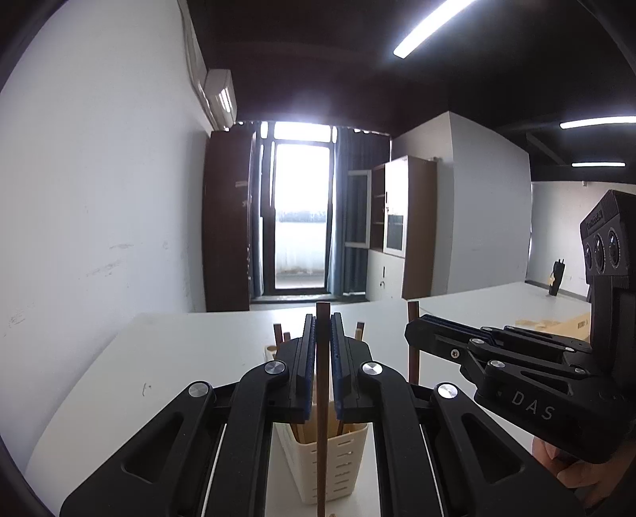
spatial distance point (150, 259) to point (273, 273) (centimetres): 212
the cream slotted utensil holder at (338, 465) camera distance (centimetres): 18
point (150, 259) z-depth (centimetres): 93
